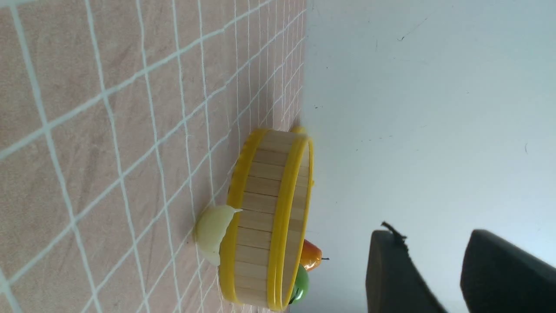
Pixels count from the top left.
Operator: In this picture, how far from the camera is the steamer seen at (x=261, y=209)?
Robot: 412 mm
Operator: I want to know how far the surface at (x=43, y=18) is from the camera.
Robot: 166 mm
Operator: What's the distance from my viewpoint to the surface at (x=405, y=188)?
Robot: 848 mm
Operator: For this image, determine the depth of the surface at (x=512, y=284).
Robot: 93 mm
